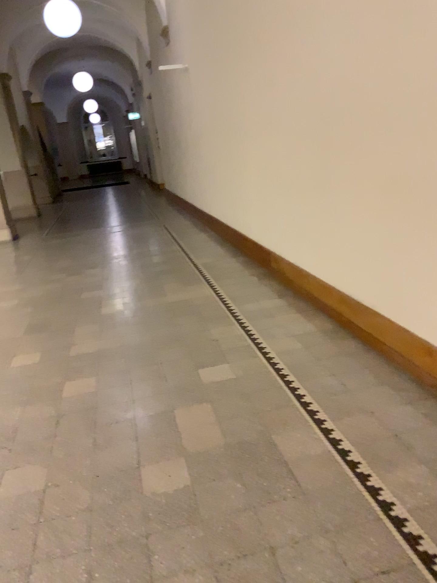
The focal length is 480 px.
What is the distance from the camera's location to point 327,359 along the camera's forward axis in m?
2.86

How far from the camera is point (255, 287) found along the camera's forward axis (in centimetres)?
440

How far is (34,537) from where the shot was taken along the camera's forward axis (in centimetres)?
176

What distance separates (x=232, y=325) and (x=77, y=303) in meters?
1.66

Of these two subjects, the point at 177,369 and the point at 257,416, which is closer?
the point at 257,416

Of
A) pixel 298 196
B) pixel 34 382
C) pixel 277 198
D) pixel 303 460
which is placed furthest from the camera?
pixel 277 198

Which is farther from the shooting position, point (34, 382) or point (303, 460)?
point (34, 382)

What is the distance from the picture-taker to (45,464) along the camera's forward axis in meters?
2.19

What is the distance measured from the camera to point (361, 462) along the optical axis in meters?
1.95

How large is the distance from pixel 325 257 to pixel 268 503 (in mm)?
2056

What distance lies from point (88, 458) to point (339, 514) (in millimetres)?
1123

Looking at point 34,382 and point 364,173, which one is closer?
point 364,173

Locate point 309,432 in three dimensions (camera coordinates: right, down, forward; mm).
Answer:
(417, 668, 2188)

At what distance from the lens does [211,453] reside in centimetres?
213

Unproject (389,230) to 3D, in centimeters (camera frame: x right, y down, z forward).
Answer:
(92, -30, 260)

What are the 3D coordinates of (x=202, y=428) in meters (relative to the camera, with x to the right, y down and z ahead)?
(-0.07, 0.69, 2.32)

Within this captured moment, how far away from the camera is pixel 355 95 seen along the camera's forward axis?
106 inches

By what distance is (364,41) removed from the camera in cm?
253

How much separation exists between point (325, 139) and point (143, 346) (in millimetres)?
1847

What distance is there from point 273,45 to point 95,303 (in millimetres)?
2621

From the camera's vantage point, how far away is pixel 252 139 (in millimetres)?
4629

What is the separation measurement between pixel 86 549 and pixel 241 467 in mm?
669

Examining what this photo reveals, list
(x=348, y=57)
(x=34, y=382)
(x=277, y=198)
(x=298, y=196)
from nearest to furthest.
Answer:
(x=348, y=57)
(x=34, y=382)
(x=298, y=196)
(x=277, y=198)
